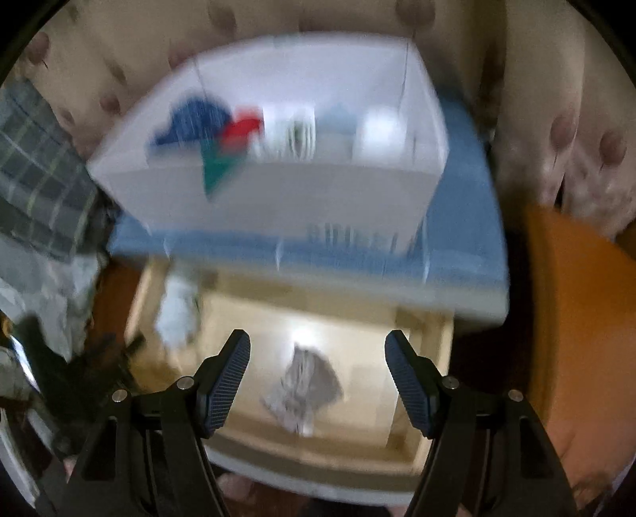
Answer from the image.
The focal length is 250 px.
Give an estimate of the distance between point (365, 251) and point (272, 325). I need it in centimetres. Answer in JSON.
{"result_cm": 18.5}
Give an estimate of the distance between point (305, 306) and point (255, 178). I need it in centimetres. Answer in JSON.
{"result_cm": 22.0}
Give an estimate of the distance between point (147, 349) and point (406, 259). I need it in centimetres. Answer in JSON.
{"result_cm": 36.9}
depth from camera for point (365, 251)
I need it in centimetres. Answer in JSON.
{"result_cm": 19.5}
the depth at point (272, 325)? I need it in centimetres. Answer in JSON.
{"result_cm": 32.1}
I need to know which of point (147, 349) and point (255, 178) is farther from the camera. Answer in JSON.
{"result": "point (147, 349)"}
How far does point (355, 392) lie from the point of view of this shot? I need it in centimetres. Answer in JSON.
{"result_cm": 27.8}
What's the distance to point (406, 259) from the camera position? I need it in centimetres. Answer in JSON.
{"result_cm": 19.1}
